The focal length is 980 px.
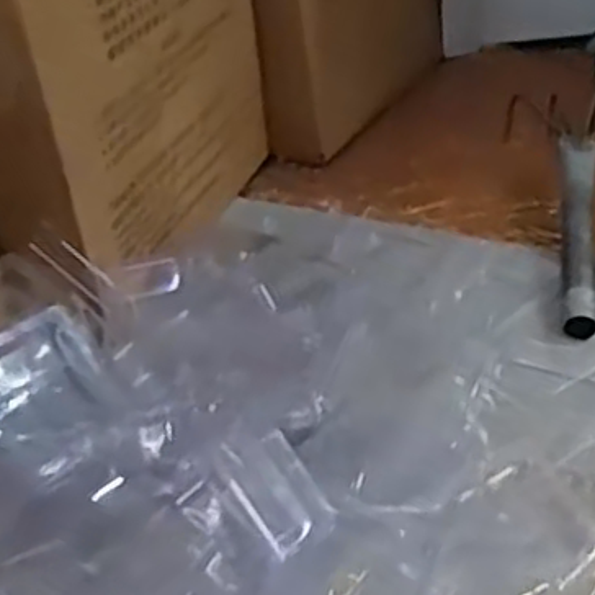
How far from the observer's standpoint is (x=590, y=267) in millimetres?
676

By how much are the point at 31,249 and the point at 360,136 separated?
0.381 metres

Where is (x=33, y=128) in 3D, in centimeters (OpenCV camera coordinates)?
(-15.9, -10.3, 61.0)

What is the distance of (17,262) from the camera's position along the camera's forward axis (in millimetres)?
654

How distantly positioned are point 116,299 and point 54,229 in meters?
0.068

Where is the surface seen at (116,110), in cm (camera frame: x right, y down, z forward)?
(-11.7, -12.3, 65.0)

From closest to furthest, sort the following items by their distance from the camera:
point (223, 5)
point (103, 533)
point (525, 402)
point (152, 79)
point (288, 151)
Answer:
point (103, 533)
point (525, 402)
point (152, 79)
point (223, 5)
point (288, 151)

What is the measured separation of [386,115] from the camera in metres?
0.970

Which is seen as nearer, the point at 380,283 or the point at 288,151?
the point at 380,283

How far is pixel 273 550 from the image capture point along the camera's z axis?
1.596 feet

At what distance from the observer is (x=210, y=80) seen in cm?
75.5

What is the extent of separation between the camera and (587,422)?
0.577 meters

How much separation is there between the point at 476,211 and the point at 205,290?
0.904 ft

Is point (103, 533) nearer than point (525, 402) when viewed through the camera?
Yes

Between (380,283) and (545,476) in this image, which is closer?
(545,476)

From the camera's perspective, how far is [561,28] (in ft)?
3.407

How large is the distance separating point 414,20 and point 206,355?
522 mm

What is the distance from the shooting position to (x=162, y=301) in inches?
23.80

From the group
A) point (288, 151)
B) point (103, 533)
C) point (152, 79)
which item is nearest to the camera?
point (103, 533)

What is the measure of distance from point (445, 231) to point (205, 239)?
0.190 m

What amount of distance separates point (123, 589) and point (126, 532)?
46 mm

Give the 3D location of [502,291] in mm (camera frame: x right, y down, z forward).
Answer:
(149, -4, 707)

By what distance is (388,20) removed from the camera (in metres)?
0.937
